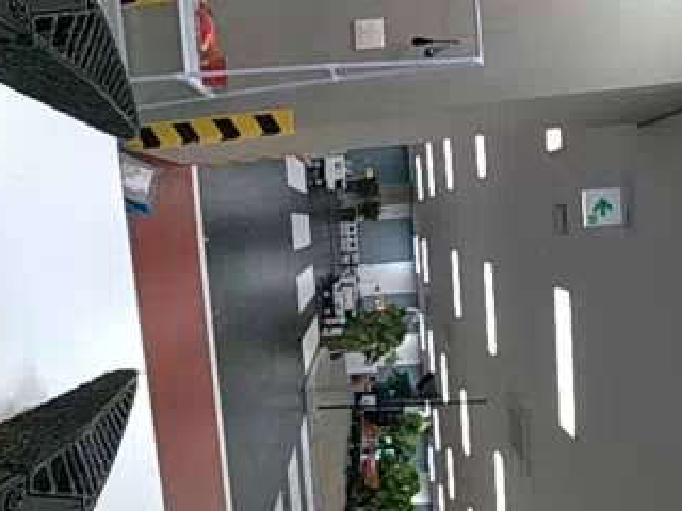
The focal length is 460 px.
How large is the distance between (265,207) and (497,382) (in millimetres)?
3993

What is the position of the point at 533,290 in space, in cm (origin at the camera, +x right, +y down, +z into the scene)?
(195.5, 35.7, 476.1)

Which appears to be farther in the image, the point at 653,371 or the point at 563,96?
the point at 653,371

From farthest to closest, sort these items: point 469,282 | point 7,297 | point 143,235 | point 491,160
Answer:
1. point 469,282
2. point 491,160
3. point 143,235
4. point 7,297

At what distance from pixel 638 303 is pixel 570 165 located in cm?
127.2

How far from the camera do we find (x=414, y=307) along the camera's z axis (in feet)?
31.131

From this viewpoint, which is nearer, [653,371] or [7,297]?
[7,297]

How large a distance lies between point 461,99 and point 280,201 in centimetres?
422.1

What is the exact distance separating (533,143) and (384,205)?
5064mm

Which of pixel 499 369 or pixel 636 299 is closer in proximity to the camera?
pixel 636 299

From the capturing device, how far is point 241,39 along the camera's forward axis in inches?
79.47

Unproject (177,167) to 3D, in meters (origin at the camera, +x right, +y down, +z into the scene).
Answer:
(-1.009, -0.548, 2.809)

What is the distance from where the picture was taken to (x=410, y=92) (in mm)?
1985

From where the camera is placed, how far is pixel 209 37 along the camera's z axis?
1.817m

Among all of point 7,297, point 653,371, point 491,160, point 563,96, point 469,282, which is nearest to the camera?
point 7,297

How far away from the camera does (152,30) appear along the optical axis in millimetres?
2023

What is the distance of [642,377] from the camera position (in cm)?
292.1

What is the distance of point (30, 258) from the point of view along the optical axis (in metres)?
0.386

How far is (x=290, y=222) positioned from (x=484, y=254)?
9.103ft

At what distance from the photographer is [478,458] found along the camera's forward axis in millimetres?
7781

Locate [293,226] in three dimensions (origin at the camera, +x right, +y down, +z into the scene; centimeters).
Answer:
(-71.1, -42.5, 679.6)

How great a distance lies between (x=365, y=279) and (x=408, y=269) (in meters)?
0.888

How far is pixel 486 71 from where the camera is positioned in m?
1.953
